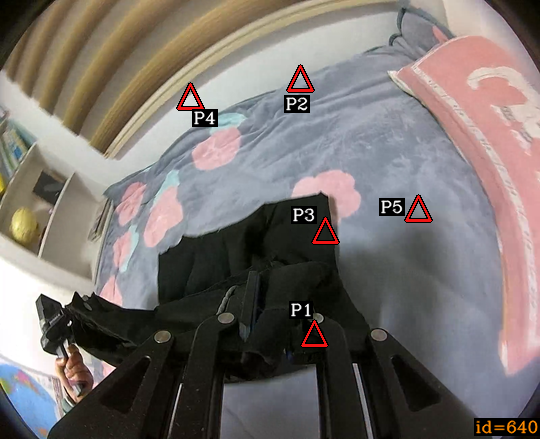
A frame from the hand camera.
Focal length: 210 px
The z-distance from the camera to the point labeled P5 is 29.5 cm.
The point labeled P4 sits 61.7 cm from the camera.
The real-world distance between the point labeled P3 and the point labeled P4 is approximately 66.8 cm.
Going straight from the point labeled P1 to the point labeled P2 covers 71.0 cm.
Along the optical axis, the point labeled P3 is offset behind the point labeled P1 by 28.1 cm.
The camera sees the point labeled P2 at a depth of 55.1 cm.
